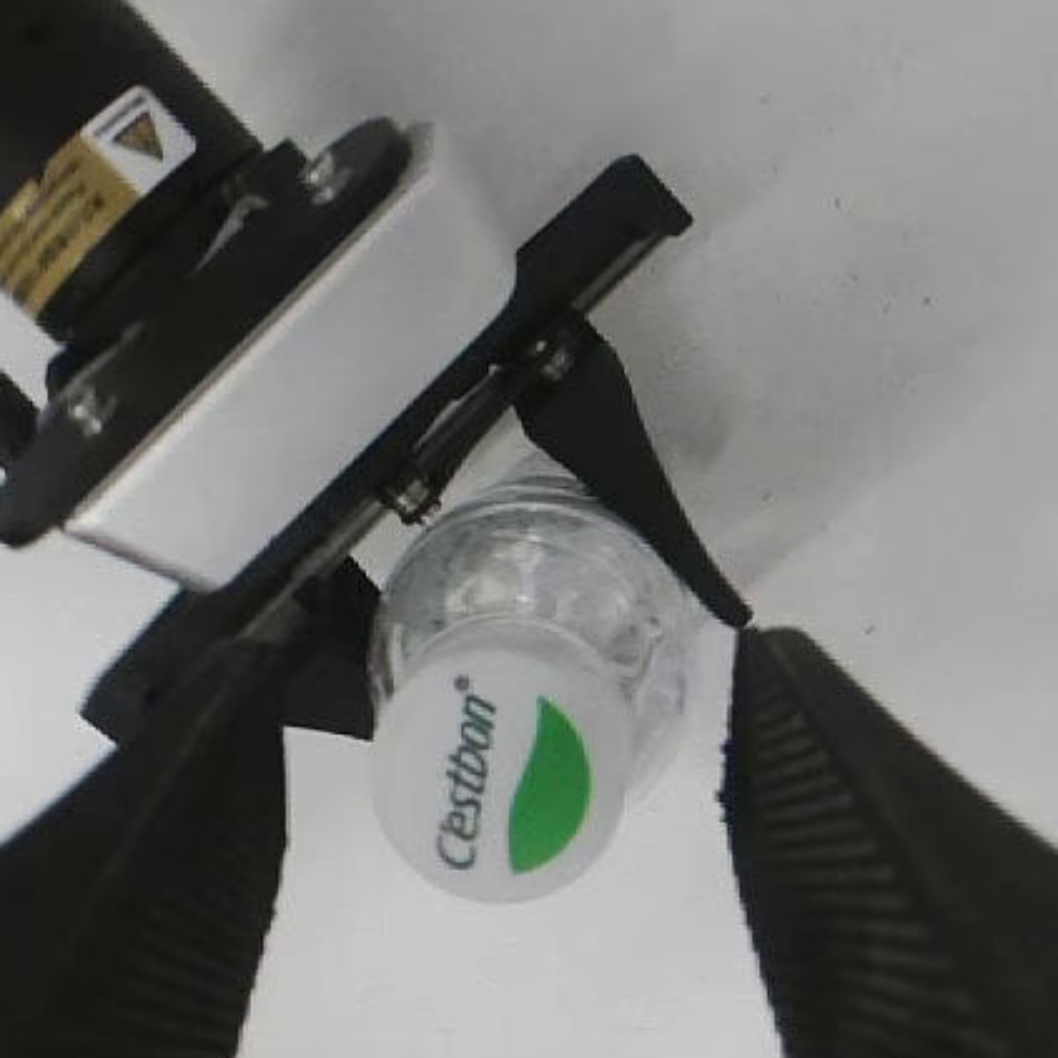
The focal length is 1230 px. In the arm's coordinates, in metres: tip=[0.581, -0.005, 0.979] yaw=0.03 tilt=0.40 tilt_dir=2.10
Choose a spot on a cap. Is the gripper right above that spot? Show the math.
Cap: at (497, 783)
Going straight down, the gripper lands at: (571, 628)
Offset right in the image ~ -0.010 m
Offset up in the image ~ -0.019 m
Image right, in the arm's axes = (cos(yaw), sin(yaw)) = (cos(0.03), sin(0.03)) = (1.000, 0.030)
Image up, in the arm's axes = (-sin(yaw), cos(yaw)) = (-0.030, 1.000)
Move = offset right * image right + offset up * image up = -0.010 * (1.000, 0.030) + (-0.019) * (-0.030, 1.000) = (-0.009, -0.019) m
New position = tip + move = (0.581, -0.005) + (-0.009, -0.019) = (0.572, -0.024) m
Length of the move = sqrt((-0.009)**2 + (-0.019)**2) = 0.021 m
Lined up (within 0.02 m)? 0.021 >= 0.02, so no
